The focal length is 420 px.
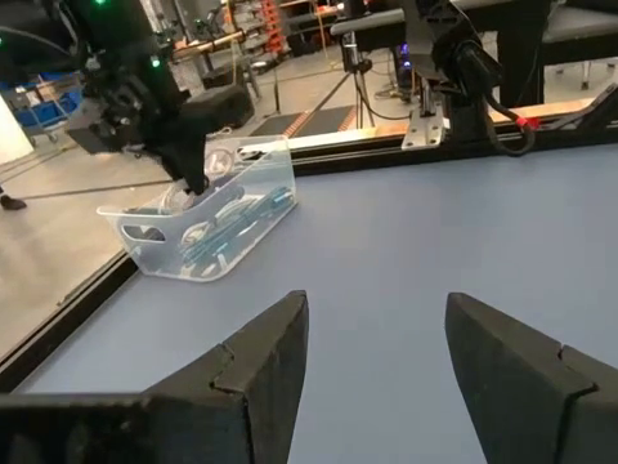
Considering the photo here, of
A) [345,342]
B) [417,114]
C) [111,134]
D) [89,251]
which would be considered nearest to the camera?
[345,342]

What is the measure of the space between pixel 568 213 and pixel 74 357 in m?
0.466

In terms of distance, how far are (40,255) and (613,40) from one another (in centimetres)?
275.8

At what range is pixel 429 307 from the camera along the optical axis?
31.5 centimetres

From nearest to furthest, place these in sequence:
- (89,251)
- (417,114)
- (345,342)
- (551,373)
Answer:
(551,373) < (345,342) < (417,114) < (89,251)

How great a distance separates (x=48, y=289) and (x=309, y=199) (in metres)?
2.053

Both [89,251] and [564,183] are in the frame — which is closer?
[564,183]

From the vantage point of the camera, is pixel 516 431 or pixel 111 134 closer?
pixel 516 431

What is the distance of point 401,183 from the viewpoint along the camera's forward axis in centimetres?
50.3

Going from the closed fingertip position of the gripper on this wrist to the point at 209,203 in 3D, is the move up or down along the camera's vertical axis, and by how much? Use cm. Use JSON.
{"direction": "up", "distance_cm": 4.8}

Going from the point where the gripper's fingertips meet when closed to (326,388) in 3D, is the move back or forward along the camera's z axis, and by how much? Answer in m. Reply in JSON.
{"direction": "forward", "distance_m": 0.170}

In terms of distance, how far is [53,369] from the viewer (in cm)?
37.5

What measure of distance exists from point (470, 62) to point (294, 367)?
459mm

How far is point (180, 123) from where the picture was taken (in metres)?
0.401

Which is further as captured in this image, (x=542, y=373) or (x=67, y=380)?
(x=67, y=380)

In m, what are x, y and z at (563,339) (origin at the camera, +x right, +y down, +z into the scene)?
(0.165, 0.070, 0.256)

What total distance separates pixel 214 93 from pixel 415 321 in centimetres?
28.2

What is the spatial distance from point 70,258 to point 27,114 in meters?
2.477

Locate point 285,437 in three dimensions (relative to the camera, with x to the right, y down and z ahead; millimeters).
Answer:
(-5, 40, 81)

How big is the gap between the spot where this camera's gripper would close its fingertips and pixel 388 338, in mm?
204

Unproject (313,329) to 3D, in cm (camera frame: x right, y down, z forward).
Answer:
(0.4, 7.7, 33.0)

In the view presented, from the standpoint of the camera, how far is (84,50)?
358 mm

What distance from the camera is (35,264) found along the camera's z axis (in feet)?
7.832

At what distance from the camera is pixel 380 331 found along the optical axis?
30.8cm

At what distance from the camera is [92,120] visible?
1.269 feet

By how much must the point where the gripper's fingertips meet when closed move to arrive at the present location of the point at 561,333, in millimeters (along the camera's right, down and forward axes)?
(148, 47, 152)

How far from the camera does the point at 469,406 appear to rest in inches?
3.48
